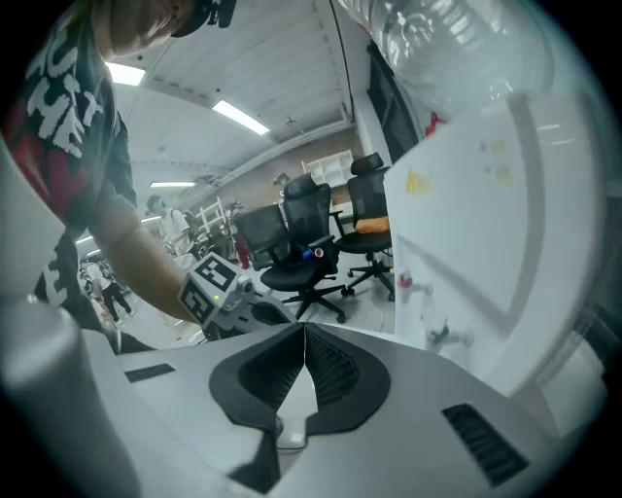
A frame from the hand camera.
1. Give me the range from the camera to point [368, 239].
1.14 m
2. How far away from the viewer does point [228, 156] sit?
3.06 m
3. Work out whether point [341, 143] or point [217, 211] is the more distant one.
point [217, 211]
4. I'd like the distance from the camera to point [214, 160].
3.00 m
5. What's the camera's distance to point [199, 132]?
1.85 m
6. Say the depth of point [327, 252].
1.00 m
